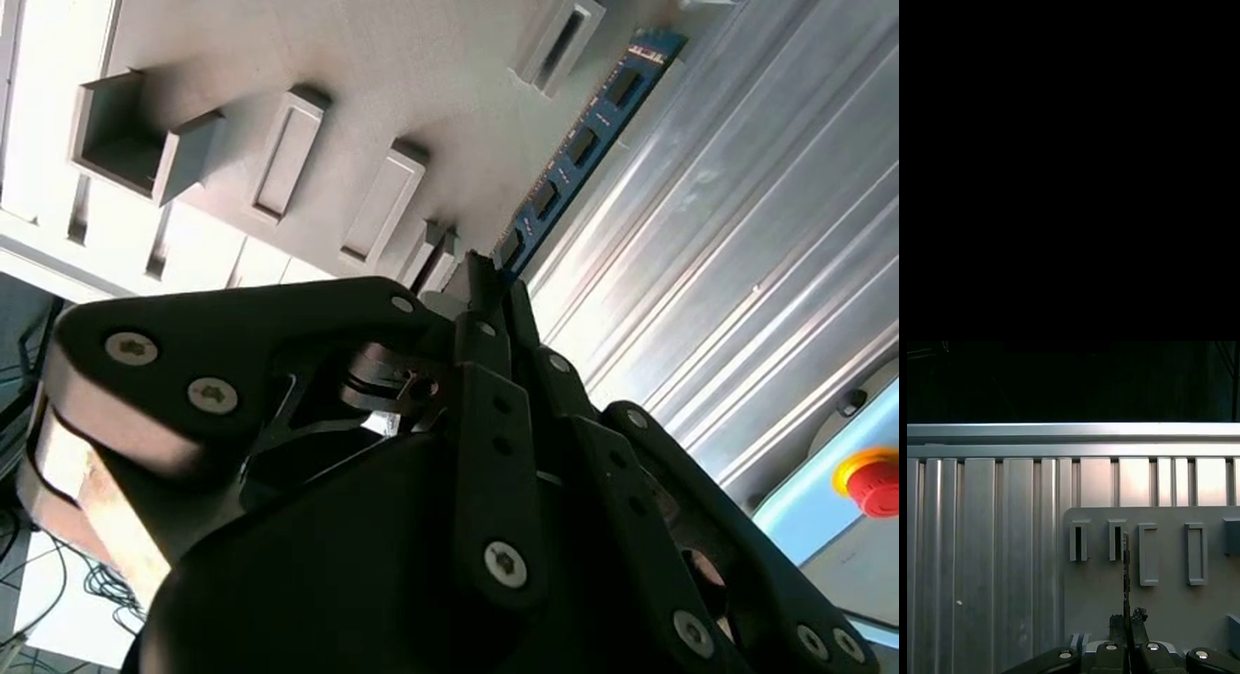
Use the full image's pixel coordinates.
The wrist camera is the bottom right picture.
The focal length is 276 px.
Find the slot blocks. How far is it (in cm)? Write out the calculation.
Pixel: (1147, 555)
Endpoints: (1148, 523), (1149, 586)
Size in pixels = sqrt((1149 - 1148)^2 + (586 - 523)^2) = 63 px
True size: about 5.9 cm
Depth = focal length * true size / size in pixels = 276 * 5.9 / 63 = 25.8 cm
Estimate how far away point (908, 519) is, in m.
0.275
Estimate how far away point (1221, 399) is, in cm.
112.1
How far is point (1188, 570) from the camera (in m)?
0.263
